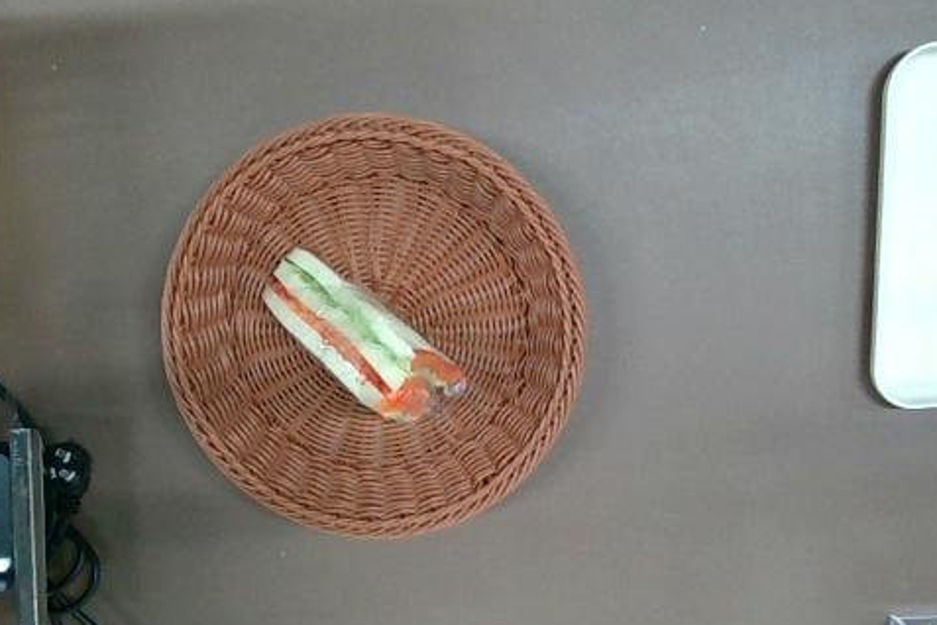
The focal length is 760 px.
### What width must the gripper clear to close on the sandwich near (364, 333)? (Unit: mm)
53

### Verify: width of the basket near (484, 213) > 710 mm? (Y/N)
N

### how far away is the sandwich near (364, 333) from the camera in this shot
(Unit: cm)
47.7

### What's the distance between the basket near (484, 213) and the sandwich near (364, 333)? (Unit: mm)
136

